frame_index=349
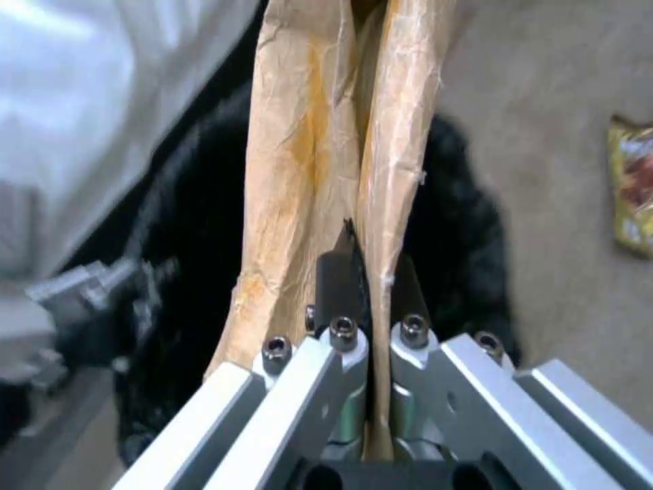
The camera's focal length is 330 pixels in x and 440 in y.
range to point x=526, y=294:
48.3 centimetres
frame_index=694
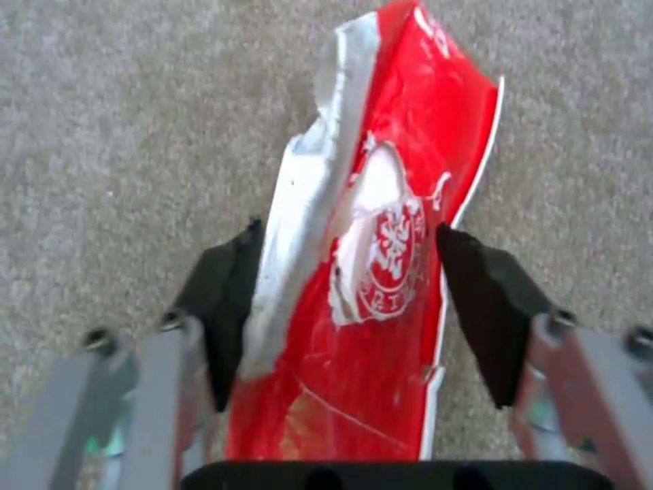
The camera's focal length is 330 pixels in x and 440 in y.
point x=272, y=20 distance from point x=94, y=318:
13.6 centimetres
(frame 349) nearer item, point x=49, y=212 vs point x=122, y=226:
point x=49, y=212
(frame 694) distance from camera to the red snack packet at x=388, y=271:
11.7 centimetres
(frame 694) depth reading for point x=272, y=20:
17.2 centimetres
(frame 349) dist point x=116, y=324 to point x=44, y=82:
33.9 centimetres
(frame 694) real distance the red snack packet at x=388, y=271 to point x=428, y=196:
2.8 centimetres
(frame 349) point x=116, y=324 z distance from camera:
19.3 centimetres
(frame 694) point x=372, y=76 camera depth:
12.2 centimetres
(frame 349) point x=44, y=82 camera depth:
39.0 centimetres
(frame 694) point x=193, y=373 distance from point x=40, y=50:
17.3 centimetres
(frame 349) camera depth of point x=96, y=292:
18.4 centimetres
